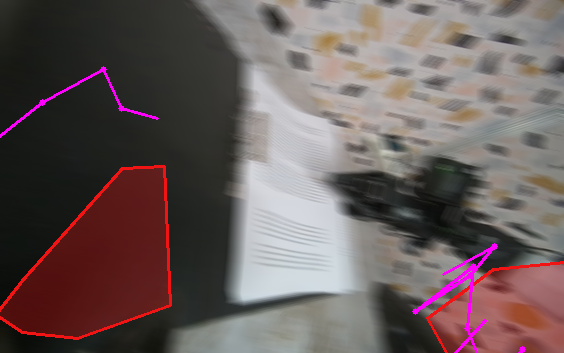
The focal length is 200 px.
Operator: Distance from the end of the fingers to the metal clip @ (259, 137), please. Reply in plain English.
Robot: The gap is 7.0 in.
